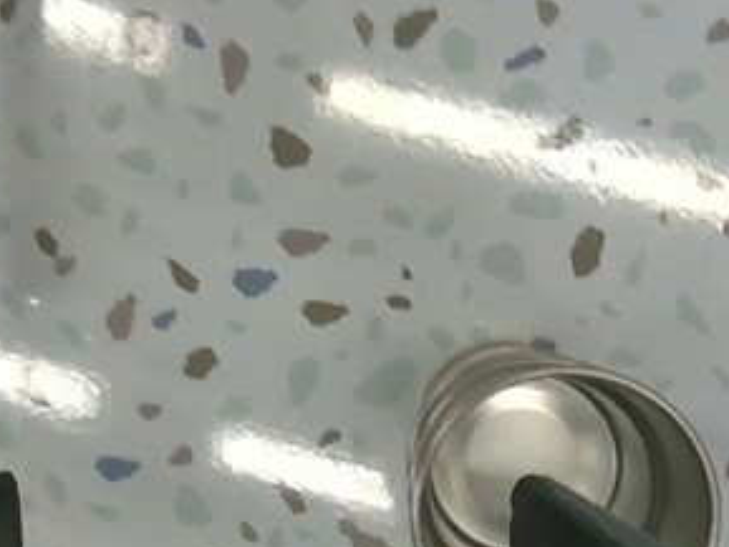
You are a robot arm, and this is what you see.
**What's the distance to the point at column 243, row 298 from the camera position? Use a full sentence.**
The range from the camera to the point at column 243, row 298 is 42.0 cm.

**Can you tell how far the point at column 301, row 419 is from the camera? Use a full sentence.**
The point at column 301, row 419 sits 42.1 cm from the camera.

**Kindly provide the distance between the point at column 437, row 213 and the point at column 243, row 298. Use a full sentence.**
Measured in 3D, the distance from the point at column 437, row 213 to the point at column 243, row 298 is 8.8 cm.

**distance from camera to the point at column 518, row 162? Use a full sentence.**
The image puts the point at column 518, row 162 at a depth of 41.4 cm.

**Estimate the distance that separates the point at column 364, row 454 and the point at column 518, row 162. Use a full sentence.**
The distance of the point at column 364, row 454 from the point at column 518, row 162 is about 13.6 cm.

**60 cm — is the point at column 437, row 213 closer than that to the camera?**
Yep.

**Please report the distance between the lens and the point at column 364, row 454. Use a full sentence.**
From the lens, the point at column 364, row 454 is about 42.0 cm away.

